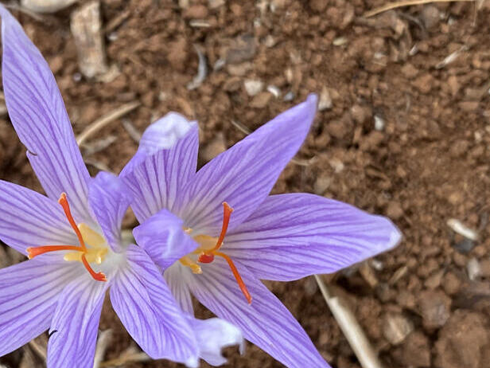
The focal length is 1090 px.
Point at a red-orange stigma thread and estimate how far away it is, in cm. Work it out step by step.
Position in the image: (215, 252)
Endpoints: (223, 203), (249, 303)
Size in pixels = √((249 − 223)² + (303 − 203)²) = 103 px
Physical size ≈ 1.6 cm
Distance from the camera = focal length × physical size / size in pixels = 1090 × 1.6 / 103 = 16.9 cm
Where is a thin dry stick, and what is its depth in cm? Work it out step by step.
Position in the image: (106, 120)
Endpoints: (75, 141), (138, 102)
Size in pixels = √((138 − 75)² + (141 − 102)²) = 74 px
Physical size ≈ 1.4 cm
Distance from the camera = focal length × physical size / size in pixels = 1090 × 1.4 / 74 = 20.6 cm
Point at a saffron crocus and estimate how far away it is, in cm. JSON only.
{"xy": [249, 236], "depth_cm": 17.5}
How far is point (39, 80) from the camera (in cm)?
16.5
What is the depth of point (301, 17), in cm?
21.0
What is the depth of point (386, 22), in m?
0.21
